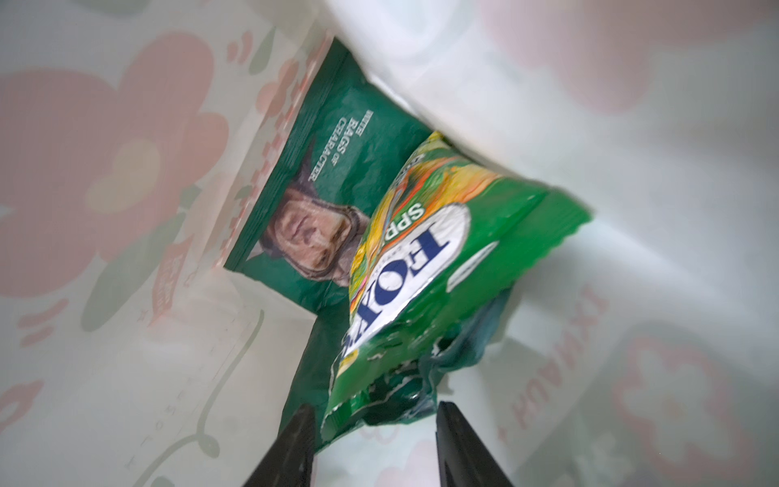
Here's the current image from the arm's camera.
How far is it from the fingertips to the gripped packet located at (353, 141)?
Around 6.0in to the gripped packet located at (353, 141).
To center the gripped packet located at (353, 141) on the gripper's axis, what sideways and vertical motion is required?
You'd move 0.5in to the left and 2.9in up.
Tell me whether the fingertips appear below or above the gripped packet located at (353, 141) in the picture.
In the picture, the fingertips are below the gripped packet located at (353, 141).
